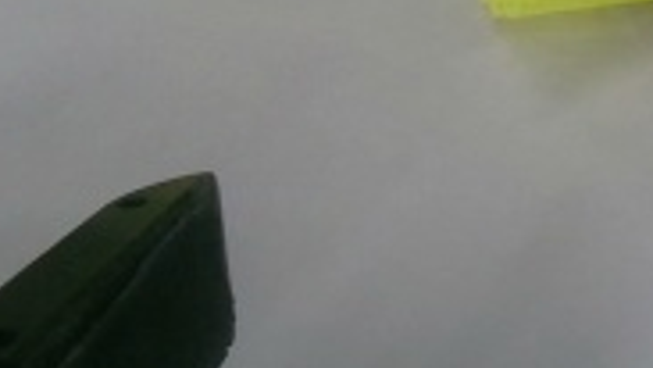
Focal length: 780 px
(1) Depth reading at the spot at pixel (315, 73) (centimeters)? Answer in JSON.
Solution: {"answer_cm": 19.6}
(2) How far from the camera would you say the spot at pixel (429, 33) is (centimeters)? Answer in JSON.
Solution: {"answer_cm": 20.7}
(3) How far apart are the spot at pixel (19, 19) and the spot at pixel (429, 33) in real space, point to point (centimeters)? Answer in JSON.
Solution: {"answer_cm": 9.9}
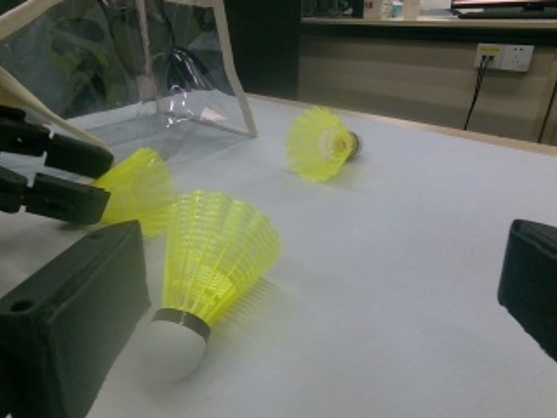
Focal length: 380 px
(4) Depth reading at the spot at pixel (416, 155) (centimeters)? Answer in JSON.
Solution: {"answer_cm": 38.3}
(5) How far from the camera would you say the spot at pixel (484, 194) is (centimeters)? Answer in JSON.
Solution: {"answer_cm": 30.5}
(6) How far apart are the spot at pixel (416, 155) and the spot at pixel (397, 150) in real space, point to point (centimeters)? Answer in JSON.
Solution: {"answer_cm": 2.3}
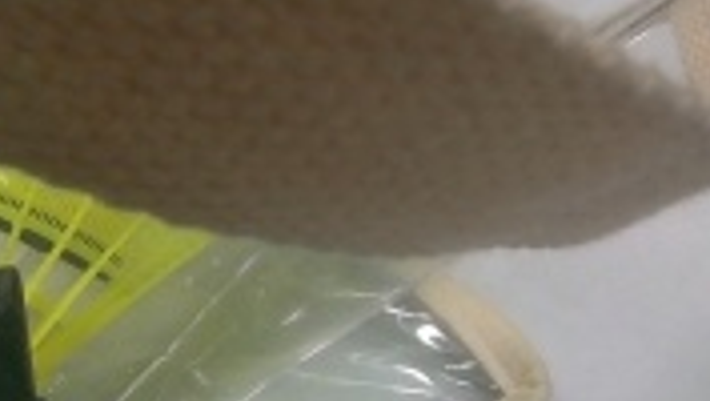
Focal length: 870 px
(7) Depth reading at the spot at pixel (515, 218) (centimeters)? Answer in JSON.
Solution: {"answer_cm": 6.3}
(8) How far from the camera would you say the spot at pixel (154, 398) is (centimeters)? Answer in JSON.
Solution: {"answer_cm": 17.0}
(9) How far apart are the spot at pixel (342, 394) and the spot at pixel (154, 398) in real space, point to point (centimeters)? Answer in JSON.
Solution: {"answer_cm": 3.8}
